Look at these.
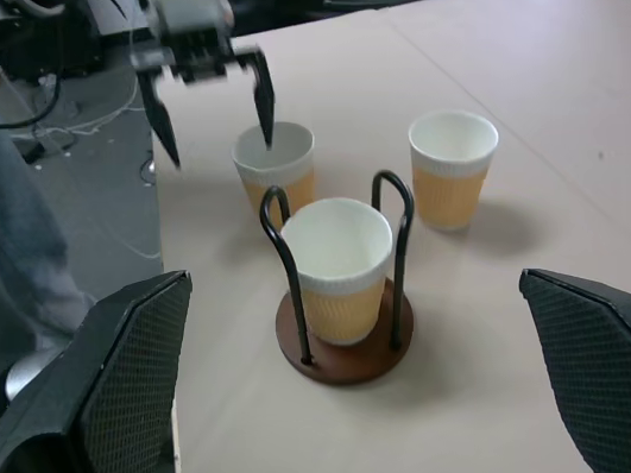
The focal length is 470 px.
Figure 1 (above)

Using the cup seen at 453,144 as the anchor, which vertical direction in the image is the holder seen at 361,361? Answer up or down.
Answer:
down
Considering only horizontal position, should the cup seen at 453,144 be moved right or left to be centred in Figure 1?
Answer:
left
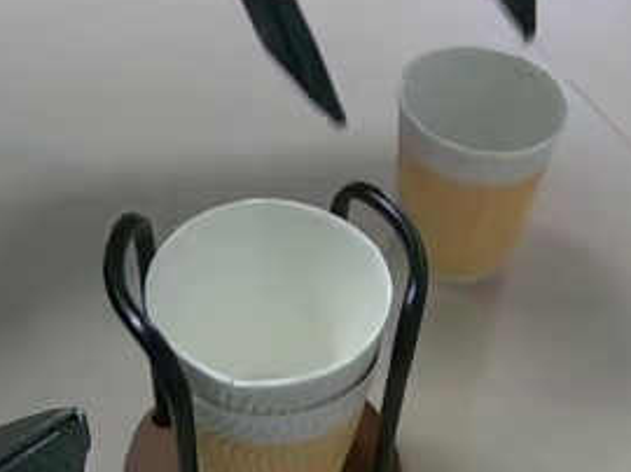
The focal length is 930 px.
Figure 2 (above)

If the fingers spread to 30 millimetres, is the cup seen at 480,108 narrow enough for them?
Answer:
no
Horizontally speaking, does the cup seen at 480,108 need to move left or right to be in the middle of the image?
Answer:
left
